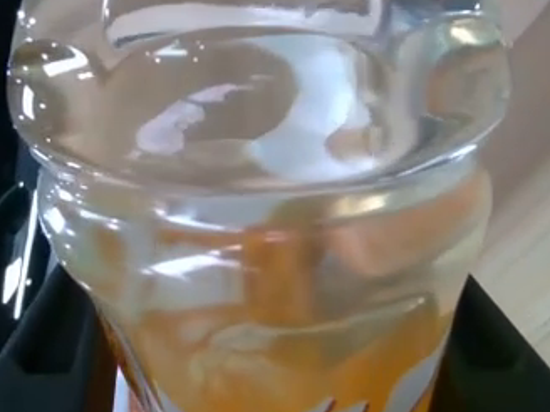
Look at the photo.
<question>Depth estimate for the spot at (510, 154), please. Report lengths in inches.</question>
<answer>about 11.8 in</answer>
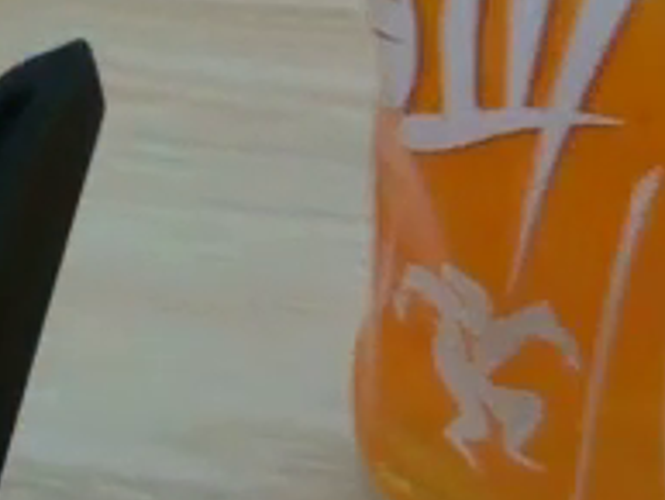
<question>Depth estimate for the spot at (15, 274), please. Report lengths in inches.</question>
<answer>about 3.9 in</answer>
